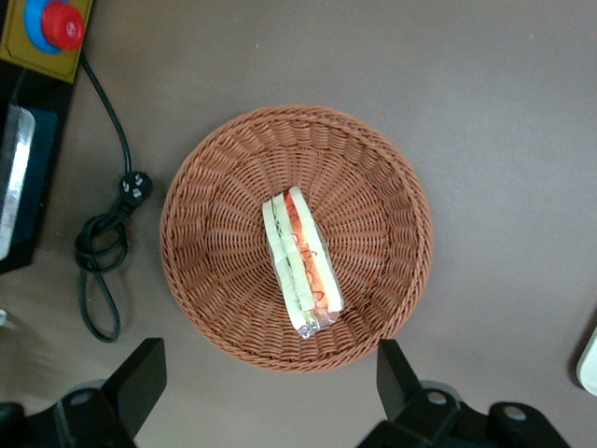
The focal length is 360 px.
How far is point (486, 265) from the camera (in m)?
0.44
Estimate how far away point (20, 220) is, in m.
0.39
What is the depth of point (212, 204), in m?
0.43
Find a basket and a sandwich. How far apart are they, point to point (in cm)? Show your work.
Basket: at (210, 168), depth ~ 39.5 cm
Sandwich: at (300, 261), depth ~ 34.8 cm
Difference in the image plane ~ 13.9 cm
Depth difference = 39.5 - 34.8 = 4.7 cm
Total distance = sqrt(difference in the image plane**2 + depth difference**2) = sqrt(13.9**2 + 4.7**2) = 14.7 cm
